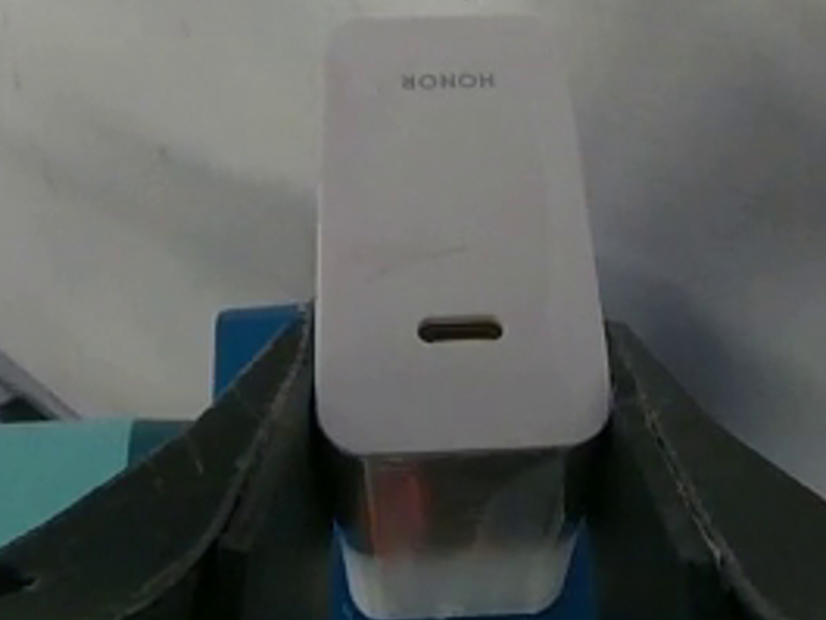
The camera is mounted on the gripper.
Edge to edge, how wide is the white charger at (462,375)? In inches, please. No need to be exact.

1 inch.

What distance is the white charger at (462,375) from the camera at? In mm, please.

121 millimeters.

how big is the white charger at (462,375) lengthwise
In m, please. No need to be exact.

0.07 meters.

